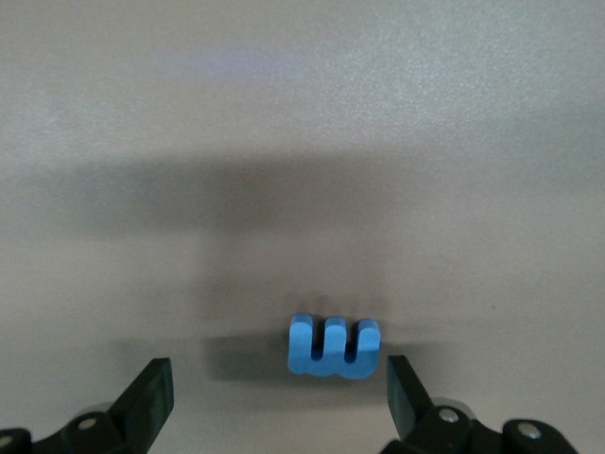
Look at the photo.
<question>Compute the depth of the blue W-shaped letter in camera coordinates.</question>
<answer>Maybe 14.8 centimetres.</answer>
